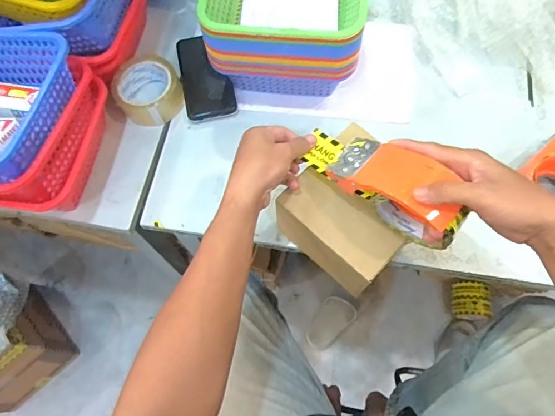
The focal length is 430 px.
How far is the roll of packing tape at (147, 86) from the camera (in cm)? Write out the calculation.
Endpoints: (110, 89), (183, 89)
Real size ≈ 11.7 cm
Size in pixels = 183 − 110 = 73 px
Depth = focal length × real size / size in pixels = 430 × 11.7 / 73 = 68.9 cm
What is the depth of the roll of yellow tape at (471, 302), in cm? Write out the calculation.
Endpoints: (450, 301), (491, 301)
Real size ≈ 11.7 cm
Size in pixels = 491 − 450 = 41 px
Depth = focal length × real size / size in pixels = 430 × 11.7 / 41 = 122.7 cm
